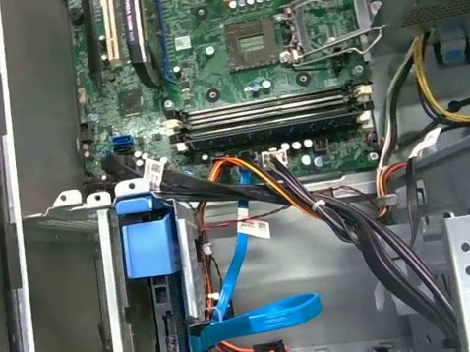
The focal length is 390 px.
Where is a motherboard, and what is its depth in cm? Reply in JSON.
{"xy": [195, 74], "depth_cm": 33.7}
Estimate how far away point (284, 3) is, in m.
0.327
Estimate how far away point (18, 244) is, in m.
0.190
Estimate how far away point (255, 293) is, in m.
0.338
